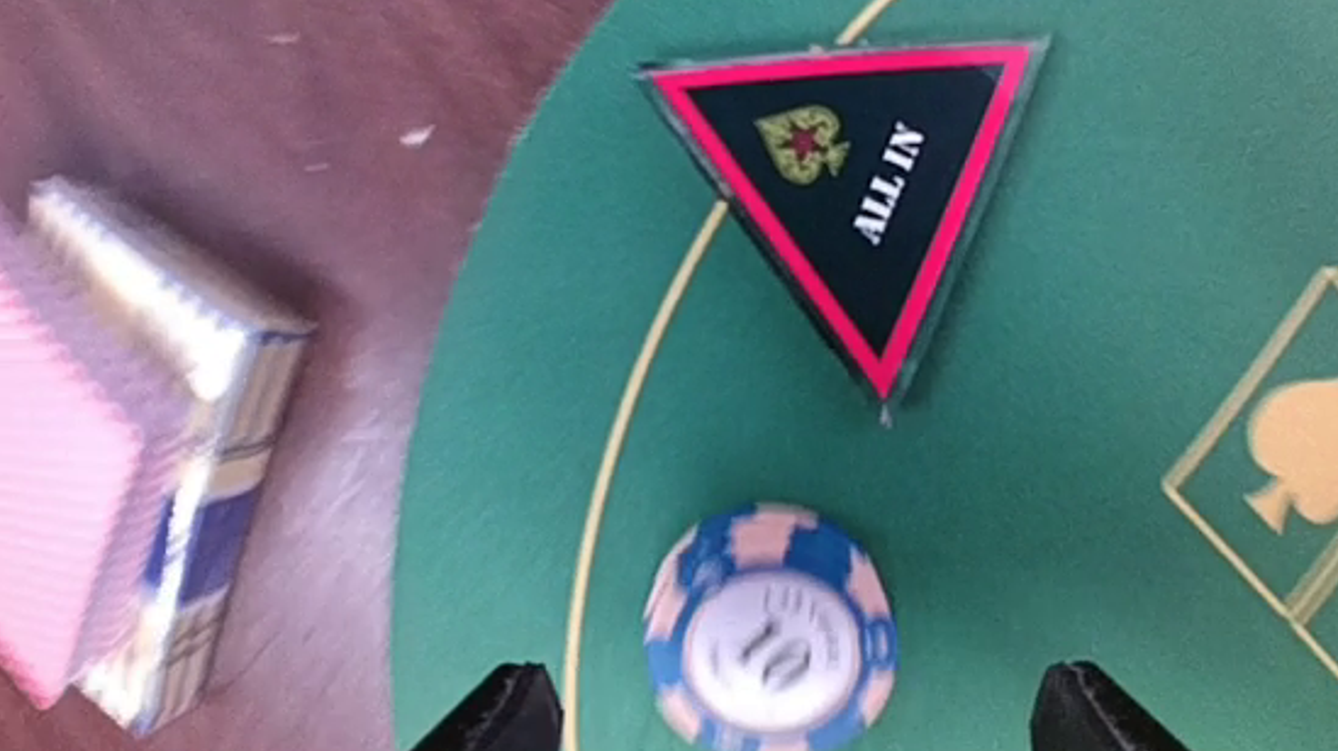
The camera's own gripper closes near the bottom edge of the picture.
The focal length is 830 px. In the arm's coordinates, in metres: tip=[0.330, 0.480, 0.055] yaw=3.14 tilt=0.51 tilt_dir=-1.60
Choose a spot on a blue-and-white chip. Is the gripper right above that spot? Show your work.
Blue-and-white chip: at (773, 644)
Going straight down, the gripper lands at: (793, 642)
Error right in the picture ≈ -0.003 m
Error up in the picture ≈ 0.000 m
Picture right, in the arm's axes = (cos(yaw), sin(yaw)) = (cos(3.14), sin(3.14)) = (-1.000, 0.002)
Picture up, in the arm's axes = (-sin(yaw), cos(yaw)) = (-0.002, -1.000)
Move = error right × picture right + error up × picture up = -0.003 × (-1.000, 0.002) + 0.000 × (-0.002, -1.000) = (0.003, 0.000) m
Target = tip + move = (0.330, 0.480) + (0.003, 0.000) = (0.333, 0.480) m
Distance to move = √(0.003² + 0.000²) = 0.003 m
Lined up (within 0.02 m)? 0.003 < 0.02, so yes
